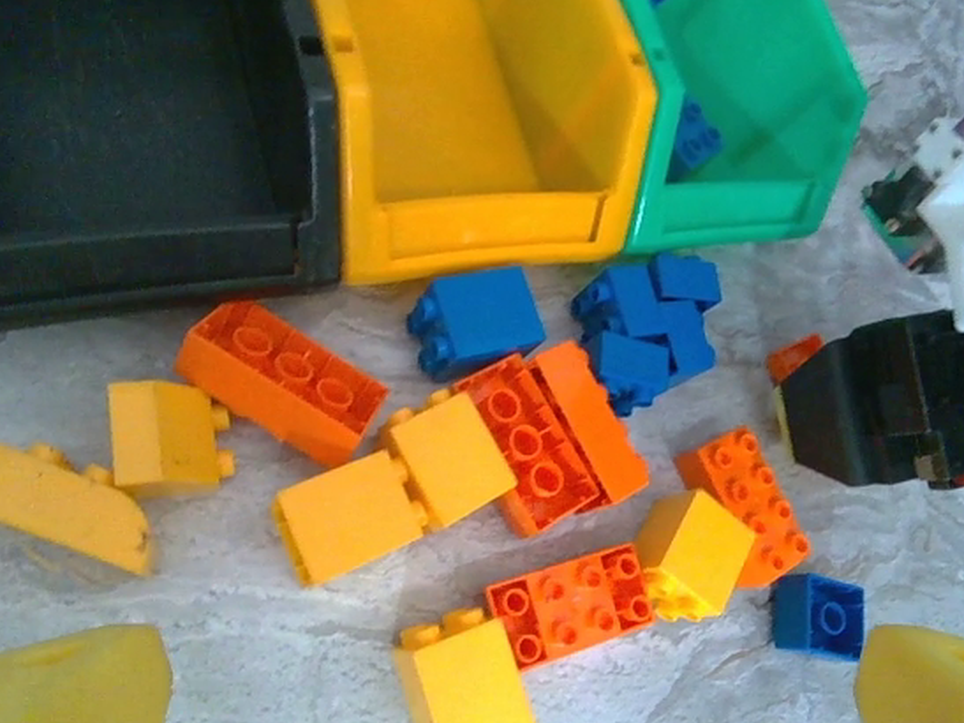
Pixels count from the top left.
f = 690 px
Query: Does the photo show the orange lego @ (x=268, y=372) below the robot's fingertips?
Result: no
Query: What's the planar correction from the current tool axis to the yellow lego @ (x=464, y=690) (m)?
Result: left: 0.014m, then down: 0.104m
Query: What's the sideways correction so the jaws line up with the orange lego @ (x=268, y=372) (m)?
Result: left: 0.082m
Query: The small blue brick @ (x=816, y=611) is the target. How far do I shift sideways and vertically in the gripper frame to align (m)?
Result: right: 0.131m, then down: 0.133m
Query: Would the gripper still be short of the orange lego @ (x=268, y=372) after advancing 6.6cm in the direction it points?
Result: yes
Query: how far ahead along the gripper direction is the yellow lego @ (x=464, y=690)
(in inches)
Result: 3.5in
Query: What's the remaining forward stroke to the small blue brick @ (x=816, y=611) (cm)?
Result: 15.9cm
